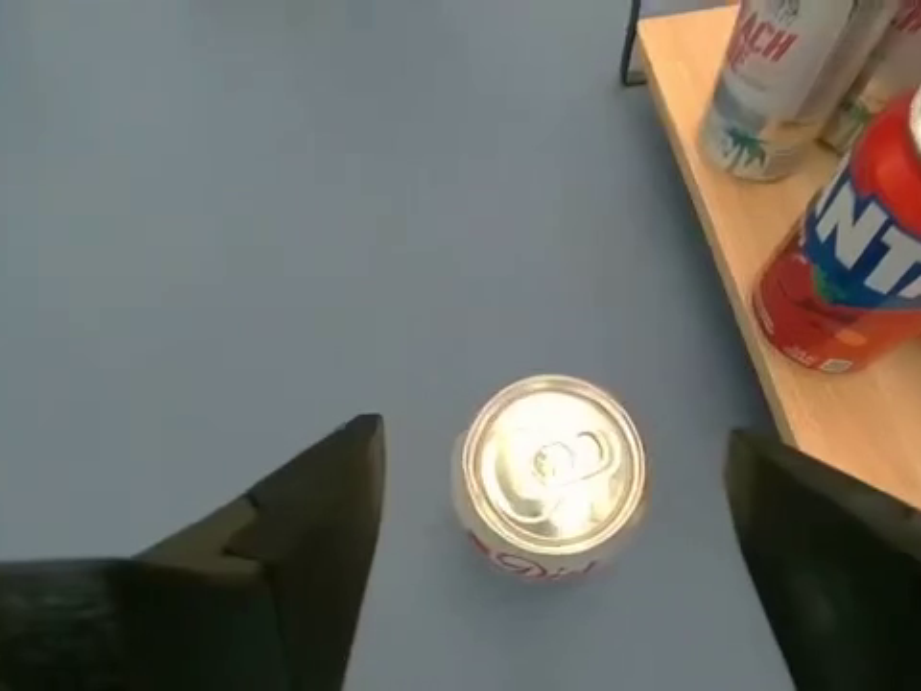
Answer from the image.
Q1. If a person described the pale can at (787, 77) as being to the left of the silver-topped can at (553, 476) here, did they get it right?
A1. No

Q2. In this frame rotated by 180 degrees, is the pale can at (787, 77) to the right or left of the silver-topped can at (553, 476)?
A2. Left

